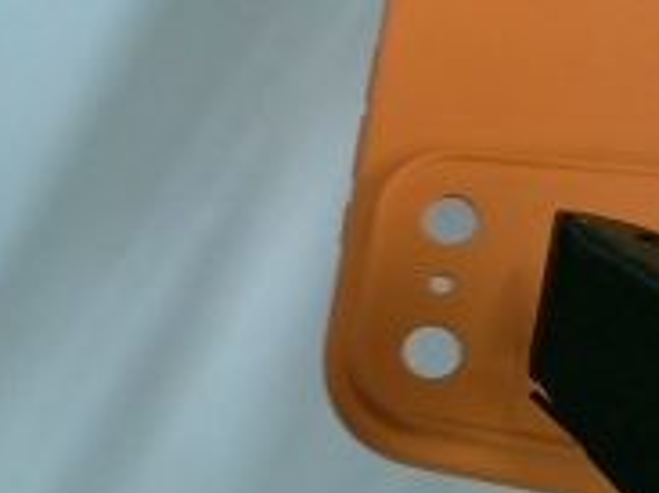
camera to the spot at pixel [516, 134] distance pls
Somewhere near 13 cm.
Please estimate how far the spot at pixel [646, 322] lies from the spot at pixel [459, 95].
My estimate is 6 cm.
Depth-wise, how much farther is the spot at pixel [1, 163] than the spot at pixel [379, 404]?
Around 8 cm deeper.
